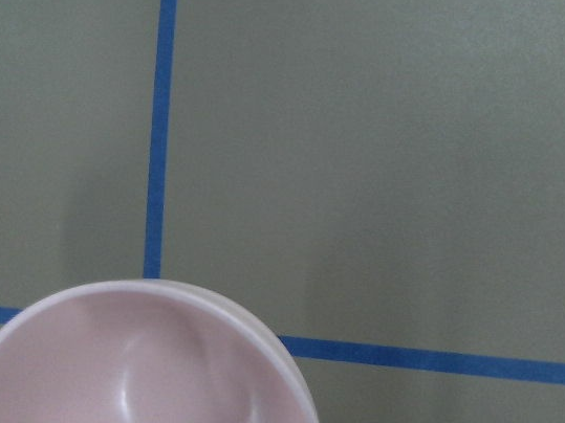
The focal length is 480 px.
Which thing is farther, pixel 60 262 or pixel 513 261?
pixel 60 262

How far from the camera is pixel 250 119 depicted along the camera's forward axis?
268 mm

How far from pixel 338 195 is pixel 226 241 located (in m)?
0.065

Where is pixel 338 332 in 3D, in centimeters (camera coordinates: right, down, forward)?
(2.9, 6.3, 25.1)

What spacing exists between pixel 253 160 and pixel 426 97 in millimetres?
97

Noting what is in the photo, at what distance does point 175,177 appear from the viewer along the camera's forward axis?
272mm

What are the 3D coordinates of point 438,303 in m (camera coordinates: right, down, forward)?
(0.078, 0.046, 0.244)

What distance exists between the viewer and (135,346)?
0.211 m

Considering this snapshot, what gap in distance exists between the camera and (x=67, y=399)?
0.198 metres

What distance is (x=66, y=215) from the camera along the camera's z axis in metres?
0.282

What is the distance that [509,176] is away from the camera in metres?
0.243

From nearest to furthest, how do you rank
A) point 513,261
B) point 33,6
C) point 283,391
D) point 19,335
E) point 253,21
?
point 19,335 < point 283,391 < point 513,261 < point 253,21 < point 33,6

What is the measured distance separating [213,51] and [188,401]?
185 mm

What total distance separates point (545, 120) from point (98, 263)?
0.823 feet

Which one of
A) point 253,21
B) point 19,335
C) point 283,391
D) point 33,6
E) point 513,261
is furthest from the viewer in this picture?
point 33,6

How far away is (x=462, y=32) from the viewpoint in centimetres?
25.2

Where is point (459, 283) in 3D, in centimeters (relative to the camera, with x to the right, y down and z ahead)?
(8.8, 3.6, 24.3)

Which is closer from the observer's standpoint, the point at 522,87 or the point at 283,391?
the point at 283,391

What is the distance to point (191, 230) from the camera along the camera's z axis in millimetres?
269

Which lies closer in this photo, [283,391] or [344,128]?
[283,391]

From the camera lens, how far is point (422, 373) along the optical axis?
0.797 feet

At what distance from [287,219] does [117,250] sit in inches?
3.91

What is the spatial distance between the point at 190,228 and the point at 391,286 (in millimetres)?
113
